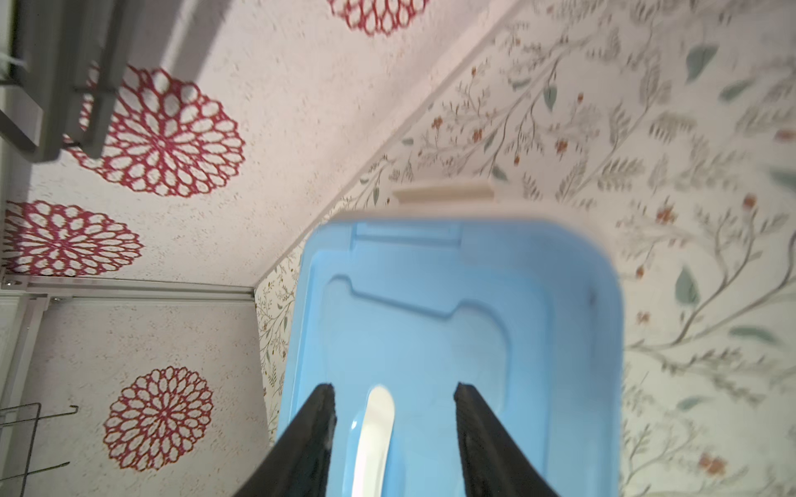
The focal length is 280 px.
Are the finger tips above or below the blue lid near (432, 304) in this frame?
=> below
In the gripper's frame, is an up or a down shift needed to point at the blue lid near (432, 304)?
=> down
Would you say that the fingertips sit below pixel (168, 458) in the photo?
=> no
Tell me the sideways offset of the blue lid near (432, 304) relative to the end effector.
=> right: 26 millimetres
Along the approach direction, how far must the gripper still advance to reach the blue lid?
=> approximately 80 millimetres
